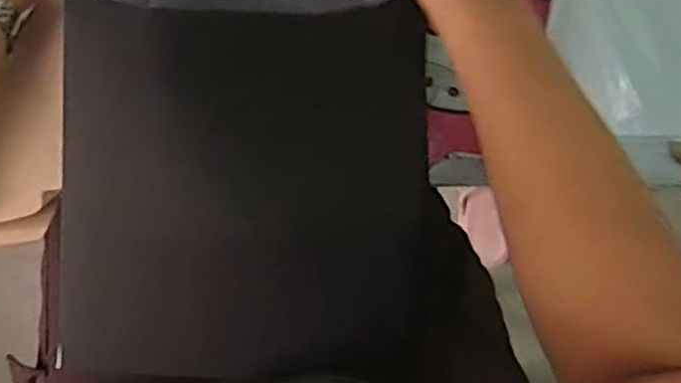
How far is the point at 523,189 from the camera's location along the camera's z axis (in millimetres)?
366

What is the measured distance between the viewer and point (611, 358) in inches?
13.50

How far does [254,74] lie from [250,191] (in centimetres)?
10.3

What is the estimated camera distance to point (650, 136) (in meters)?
0.545

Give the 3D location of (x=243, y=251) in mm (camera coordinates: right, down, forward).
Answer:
(-85, 50, 604)

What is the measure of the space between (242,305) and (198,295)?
0.040 m

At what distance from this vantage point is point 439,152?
54.6 cm

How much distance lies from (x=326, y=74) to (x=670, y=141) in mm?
281

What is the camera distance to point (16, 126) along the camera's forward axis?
1.699 ft

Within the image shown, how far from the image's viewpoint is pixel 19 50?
1.707 feet

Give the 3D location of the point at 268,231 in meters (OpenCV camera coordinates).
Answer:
(-0.063, 0.033, 0.602)

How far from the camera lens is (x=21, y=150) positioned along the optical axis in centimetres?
51.5

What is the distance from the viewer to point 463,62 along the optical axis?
37.4 cm

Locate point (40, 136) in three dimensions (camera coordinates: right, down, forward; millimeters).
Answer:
(-220, -41, 502)

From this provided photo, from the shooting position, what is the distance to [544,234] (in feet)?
1.184
